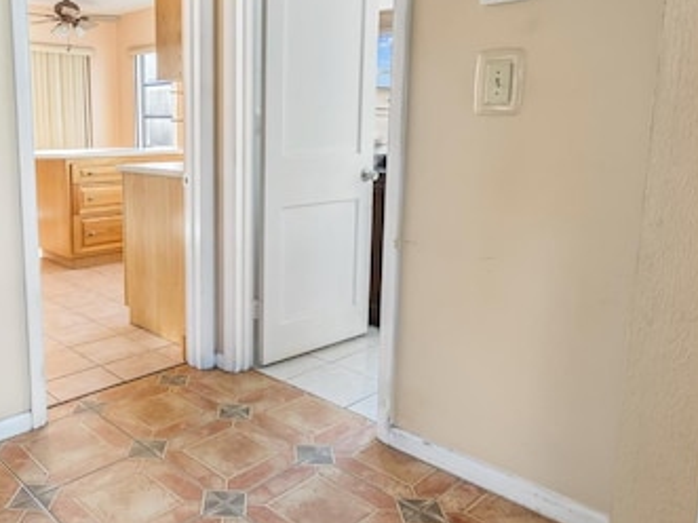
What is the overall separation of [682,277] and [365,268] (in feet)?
8.16

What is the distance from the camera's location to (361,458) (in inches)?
82.3

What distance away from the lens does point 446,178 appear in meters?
1.92

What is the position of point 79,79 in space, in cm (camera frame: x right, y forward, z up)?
(-320, 655, 217)

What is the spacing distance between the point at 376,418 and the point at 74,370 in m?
1.34

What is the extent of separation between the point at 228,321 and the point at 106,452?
81cm

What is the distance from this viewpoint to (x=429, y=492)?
195 centimetres

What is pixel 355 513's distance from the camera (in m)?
1.80

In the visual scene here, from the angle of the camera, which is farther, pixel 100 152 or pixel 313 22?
pixel 100 152

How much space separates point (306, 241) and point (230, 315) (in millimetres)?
476

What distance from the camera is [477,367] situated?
1.97 metres

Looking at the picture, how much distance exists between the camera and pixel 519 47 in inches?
67.4

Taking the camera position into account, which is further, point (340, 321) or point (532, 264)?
point (340, 321)

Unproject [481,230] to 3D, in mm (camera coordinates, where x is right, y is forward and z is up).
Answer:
(374, 1887, 97)

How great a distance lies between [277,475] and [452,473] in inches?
21.9

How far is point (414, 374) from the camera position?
2107 mm

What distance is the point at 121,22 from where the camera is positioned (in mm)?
6577

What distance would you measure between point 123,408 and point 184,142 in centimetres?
111

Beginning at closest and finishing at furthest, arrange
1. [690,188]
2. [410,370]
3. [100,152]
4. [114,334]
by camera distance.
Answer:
[690,188], [410,370], [114,334], [100,152]

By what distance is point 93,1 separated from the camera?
18.6 feet

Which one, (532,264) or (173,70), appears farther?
(173,70)

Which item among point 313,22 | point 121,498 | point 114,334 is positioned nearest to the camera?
point 121,498

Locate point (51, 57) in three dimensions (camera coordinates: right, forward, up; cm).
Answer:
(-340, 623, 233)
